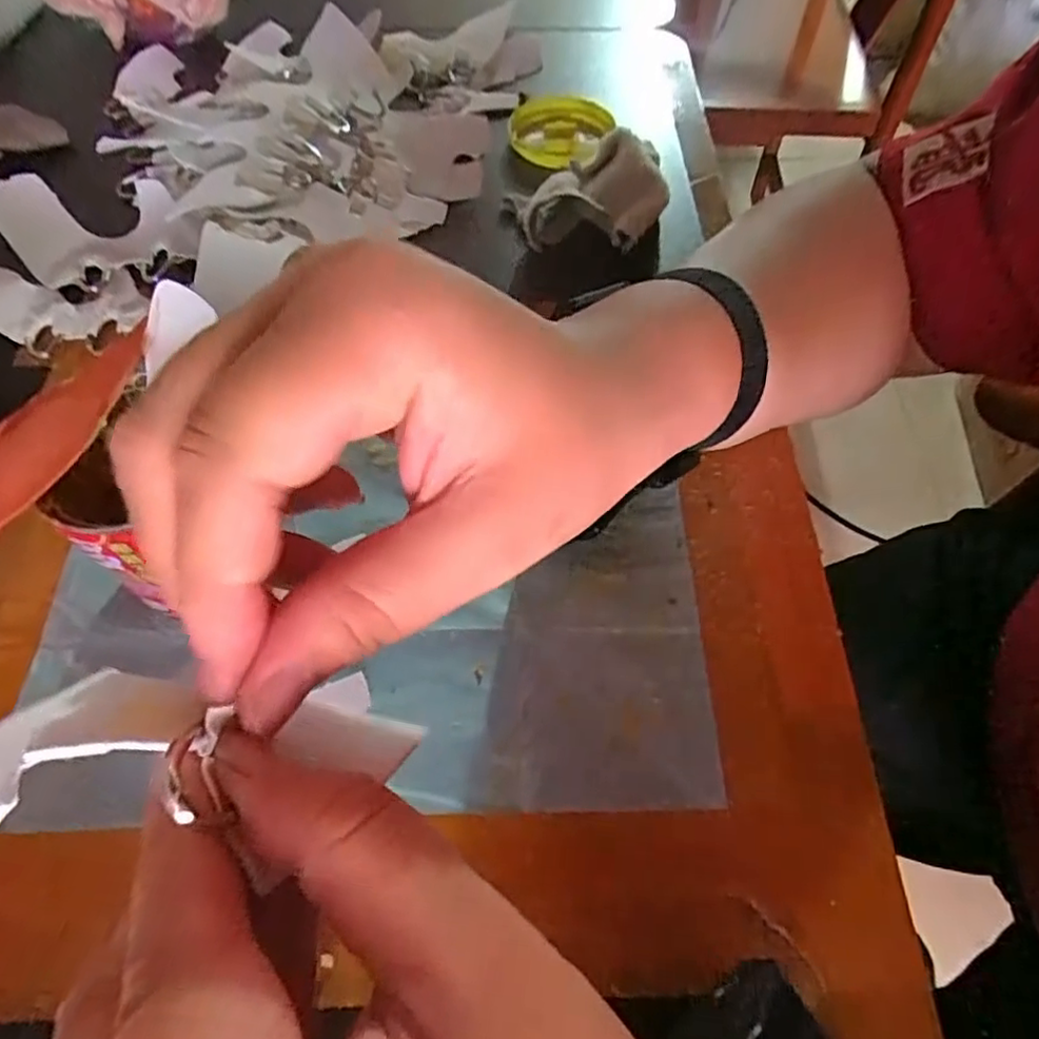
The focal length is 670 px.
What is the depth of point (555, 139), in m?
0.40
